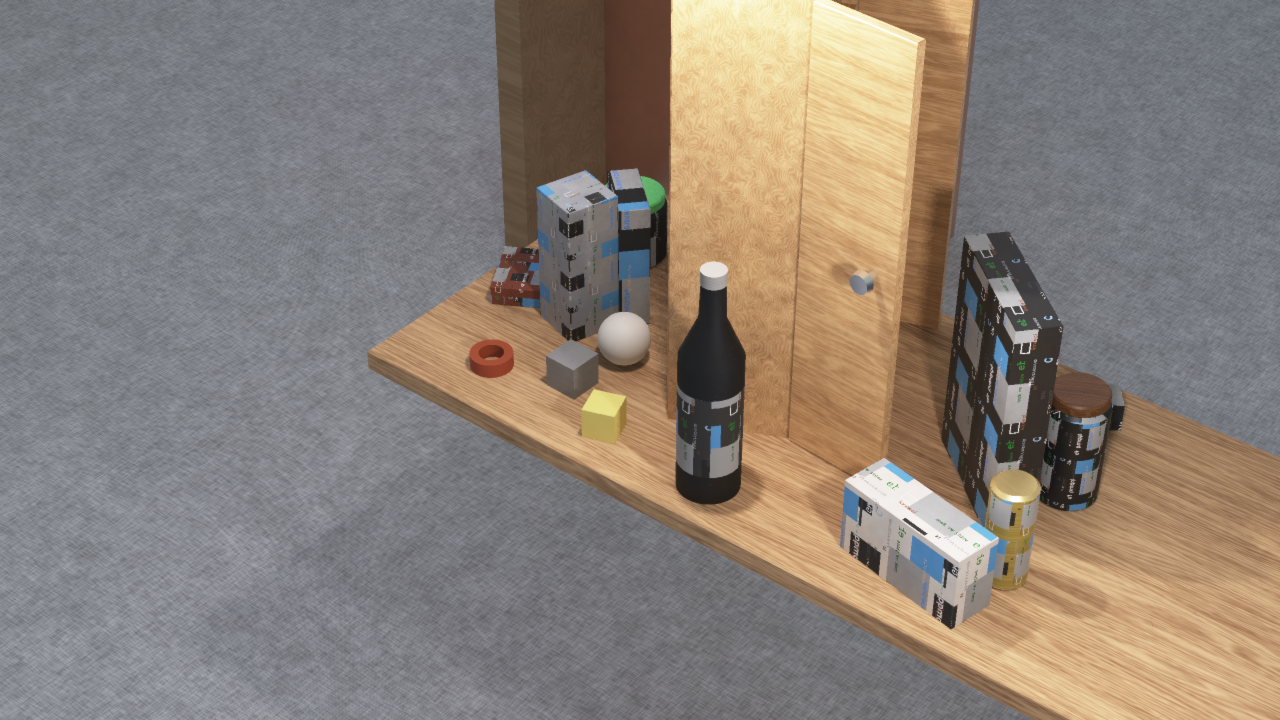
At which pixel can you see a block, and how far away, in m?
(604, 416), 2.483 m

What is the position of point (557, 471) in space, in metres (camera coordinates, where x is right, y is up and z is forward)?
(-0.141, -0.191, 3.610)

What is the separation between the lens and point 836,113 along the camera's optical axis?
2207mm

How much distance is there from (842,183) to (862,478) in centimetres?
32.3

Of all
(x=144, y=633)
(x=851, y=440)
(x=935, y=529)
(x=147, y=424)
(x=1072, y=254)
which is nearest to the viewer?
(x=935, y=529)

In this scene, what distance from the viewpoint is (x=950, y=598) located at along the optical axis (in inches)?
87.82

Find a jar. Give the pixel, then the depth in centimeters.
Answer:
[1076, 441], 233.8 centimeters

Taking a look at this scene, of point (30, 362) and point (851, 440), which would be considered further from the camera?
point (30, 362)

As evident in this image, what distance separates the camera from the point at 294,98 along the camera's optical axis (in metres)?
4.626

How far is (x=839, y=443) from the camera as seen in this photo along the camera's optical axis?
2.443m

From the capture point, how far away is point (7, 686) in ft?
10.506

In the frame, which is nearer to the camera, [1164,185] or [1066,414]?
[1066,414]

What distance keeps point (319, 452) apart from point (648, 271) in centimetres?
118.3

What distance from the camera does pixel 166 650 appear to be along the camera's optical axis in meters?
3.264

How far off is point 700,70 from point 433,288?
6.121ft

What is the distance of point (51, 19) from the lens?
491.8 cm

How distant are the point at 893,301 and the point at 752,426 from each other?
12.32 inches

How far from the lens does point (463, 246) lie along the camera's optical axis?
4.161 metres

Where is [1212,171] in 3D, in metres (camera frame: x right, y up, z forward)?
(1.193, 0.393, 4.388)
